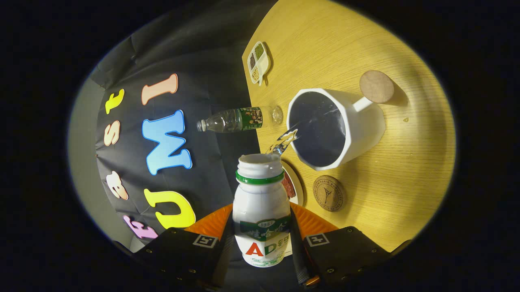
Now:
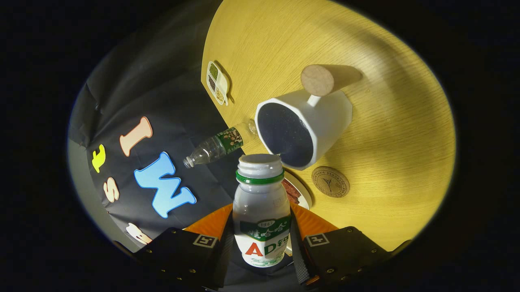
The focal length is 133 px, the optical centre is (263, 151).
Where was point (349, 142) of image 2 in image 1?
[366, 162]
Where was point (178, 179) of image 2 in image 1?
[183, 139]
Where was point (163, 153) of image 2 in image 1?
[179, 111]
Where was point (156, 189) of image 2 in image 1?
[157, 143]
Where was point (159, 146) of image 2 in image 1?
[178, 103]
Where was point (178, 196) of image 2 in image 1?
[175, 156]
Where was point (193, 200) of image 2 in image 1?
[189, 165]
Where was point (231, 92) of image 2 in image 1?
[268, 75]
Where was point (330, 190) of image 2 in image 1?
[325, 201]
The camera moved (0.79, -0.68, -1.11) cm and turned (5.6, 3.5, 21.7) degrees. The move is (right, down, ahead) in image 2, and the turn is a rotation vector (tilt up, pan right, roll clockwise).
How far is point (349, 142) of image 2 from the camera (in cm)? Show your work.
Same point in image 1: (366, 162)
Lens distortion: too large to triangulate
Estimated depth ~ 16.6 cm
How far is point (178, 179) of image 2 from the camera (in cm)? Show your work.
Same point in image 1: (183, 139)
Lens distortion: too large to triangulate
Estimated depth ~ 59.2 cm
